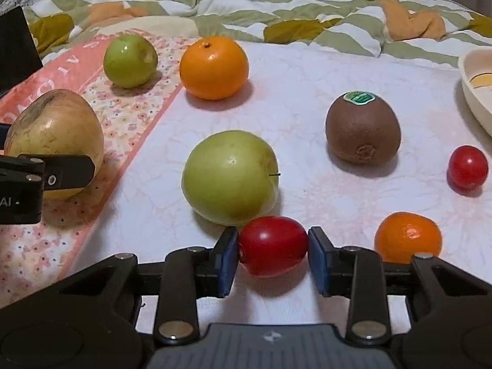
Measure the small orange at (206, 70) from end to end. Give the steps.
Physical size ≈ 5.8 cm
Opposite edges: (180, 77), (247, 60)
Apparent size = sqrt((247 - 180)^2 + (77 - 60)^2) = 69 px
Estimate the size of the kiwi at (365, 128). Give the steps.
Physical size ≈ 5.1 cm
Opposite edges: (325, 128), (399, 128)
Apparent size = 399 - 325 = 74 px
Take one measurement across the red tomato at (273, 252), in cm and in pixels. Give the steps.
Physical size ≈ 2.5 cm
Opposite edges: (271, 216), (275, 275)
Apparent size = sqrt((275 - 271)^2 + (275 - 216)^2) = 59 px
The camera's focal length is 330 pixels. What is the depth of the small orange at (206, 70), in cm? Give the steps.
Distance = focal length * physical size / apparent size = 330 * 5.8 / 69 = 27.7 cm
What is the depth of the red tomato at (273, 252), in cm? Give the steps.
Distance = focal length * physical size / apparent size = 330 * 2.5 / 59 = 14.0 cm
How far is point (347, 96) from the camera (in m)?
0.221
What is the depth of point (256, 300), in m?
0.162
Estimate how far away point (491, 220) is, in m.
0.191
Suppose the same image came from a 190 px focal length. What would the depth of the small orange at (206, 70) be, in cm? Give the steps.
Distance = focal length * physical size / apparent size = 190 * 5.8 / 69 = 16.0 cm
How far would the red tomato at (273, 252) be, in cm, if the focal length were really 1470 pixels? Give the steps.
Distance = focal length * physical size / apparent size = 1470 * 2.5 / 59 = 62.3 cm
